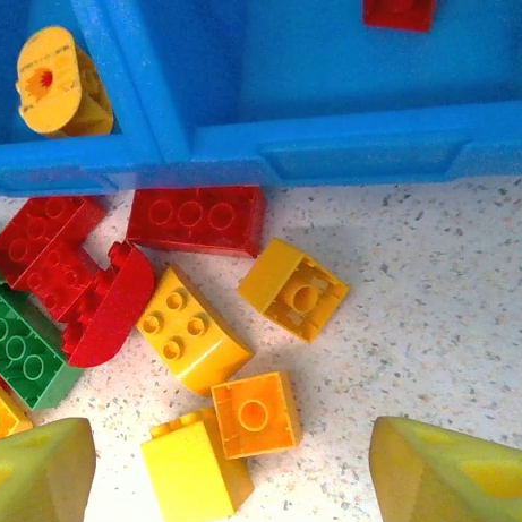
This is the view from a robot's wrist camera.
Query: If a detector's box for the yellow lego at pixel column 287, row 285 landed squarely on the smooth yellow block at pixel column 202, row 487, is the box displaced to the left or right of where it belongs?
Result: Left.
Query: Which way in the image would the yellow lego at pixel column 287, row 285 need to slide to cover the smooth yellow block at pixel column 202, row 487, left or right?
Result: Left.
Query: Pulling a blind down over this picture from the top, which disappears first: the yellow lego at pixel column 287, row 285 or the smooth yellow block at pixel column 202, row 487?
Result: The yellow lego.
